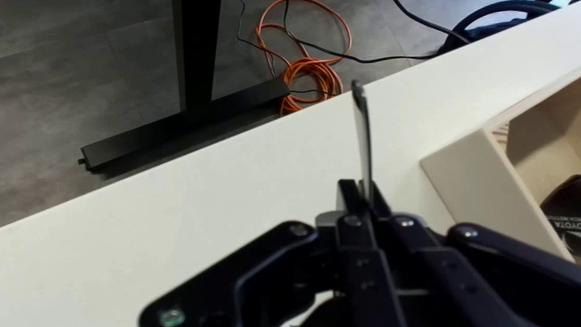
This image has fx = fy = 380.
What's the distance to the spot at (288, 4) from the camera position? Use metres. Depth: 1.287 m.
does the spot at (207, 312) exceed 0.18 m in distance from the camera No
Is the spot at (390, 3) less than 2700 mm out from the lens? Yes
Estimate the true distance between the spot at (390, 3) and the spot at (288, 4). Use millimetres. Roughly 388 mm in a straight line.
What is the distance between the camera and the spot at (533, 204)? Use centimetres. The camera is 19.9 cm from the spot at (533, 204).
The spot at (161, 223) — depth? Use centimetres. Somewhere near 21.0 cm.
